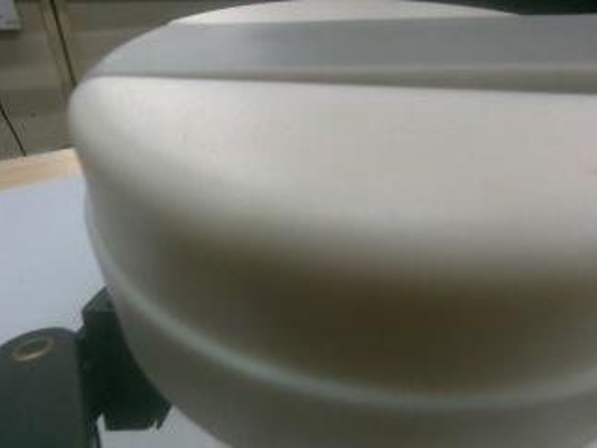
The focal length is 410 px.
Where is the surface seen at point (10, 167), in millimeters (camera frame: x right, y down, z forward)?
(-251, -50, 363)

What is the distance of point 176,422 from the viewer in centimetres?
16.0

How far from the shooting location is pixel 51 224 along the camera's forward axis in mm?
261

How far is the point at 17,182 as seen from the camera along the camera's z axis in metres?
0.342

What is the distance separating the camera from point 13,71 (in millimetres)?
1155

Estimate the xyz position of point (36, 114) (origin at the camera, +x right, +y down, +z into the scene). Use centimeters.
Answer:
(-78.2, -32.6, 123.9)

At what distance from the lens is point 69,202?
284 mm

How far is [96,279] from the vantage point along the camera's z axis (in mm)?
224

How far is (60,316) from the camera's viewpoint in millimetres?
202

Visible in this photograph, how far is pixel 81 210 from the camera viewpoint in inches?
10.91

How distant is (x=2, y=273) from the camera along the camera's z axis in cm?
22.4
